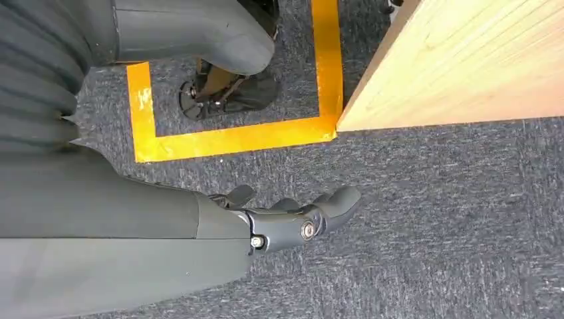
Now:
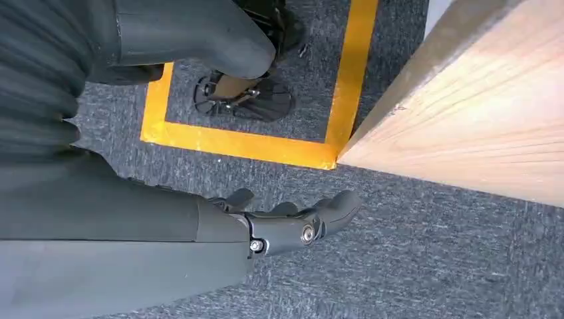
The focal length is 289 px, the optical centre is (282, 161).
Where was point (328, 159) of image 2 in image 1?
[328, 130]
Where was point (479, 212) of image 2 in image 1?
[483, 142]
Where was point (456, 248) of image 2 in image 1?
[471, 182]
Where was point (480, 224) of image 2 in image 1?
[487, 153]
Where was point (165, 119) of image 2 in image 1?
[157, 135]
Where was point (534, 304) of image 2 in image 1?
[556, 212]
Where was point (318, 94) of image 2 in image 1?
[301, 71]
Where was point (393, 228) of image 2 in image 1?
[407, 179]
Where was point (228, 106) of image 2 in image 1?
[217, 103]
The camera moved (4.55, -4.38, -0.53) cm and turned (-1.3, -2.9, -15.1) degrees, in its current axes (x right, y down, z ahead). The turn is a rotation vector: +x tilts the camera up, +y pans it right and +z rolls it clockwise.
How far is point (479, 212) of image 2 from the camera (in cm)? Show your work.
Match in image 1: (483, 142)
Lens distortion: small
With the camera's turn undone = (483, 142) rotated by (1.3, 2.9, 15.1) degrees = (504, 192)
Parallax in x = 504 - 479 = 25 px
Pixels from centre = 504 - 282 = 222 px
Depth = (focal length · move right - pixels from centre · move ahead) / parallax = (289 · 4.55 - 222 · (-0.53)) / 25 = (1314.95 - (-117.66)) / 25 = 1432.61 / 25 = 57.3 cm
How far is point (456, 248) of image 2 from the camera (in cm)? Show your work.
Match in image 1: (471, 182)
Lens distortion: small
With the camera's turn undone = (471, 182) rotated by (1.3, 2.9, 15.1) degrees = (480, 228)
Parallax in x = 480 - 456 = 24 px
Pixels from centre = 480 - 282 = 198 px
Depth = (focal length · move right - pixels from centre · move ahead) / parallax = (289 · 4.55 - 198 · (-0.53)) / 24 = (1314.95 - (-104.94)) / 24 = 1419.89 / 24 = 59.2 cm
